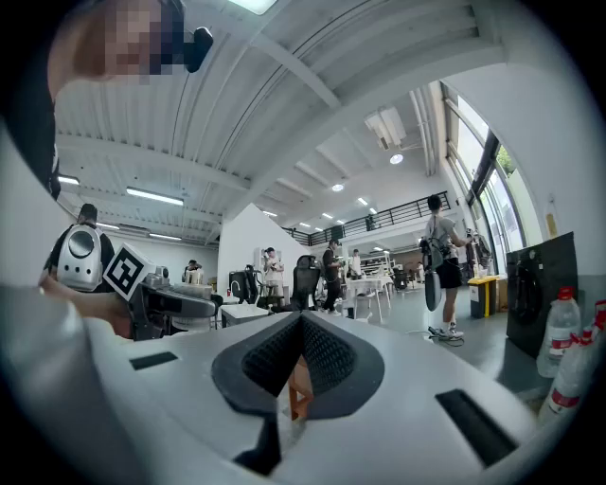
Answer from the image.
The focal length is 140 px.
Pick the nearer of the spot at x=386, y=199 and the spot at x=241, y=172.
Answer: the spot at x=241, y=172
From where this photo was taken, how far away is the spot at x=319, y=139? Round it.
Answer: approximately 1.4 m
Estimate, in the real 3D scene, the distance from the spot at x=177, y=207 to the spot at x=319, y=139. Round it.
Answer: approximately 3.7 m
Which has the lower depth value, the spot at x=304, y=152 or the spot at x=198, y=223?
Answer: the spot at x=304, y=152
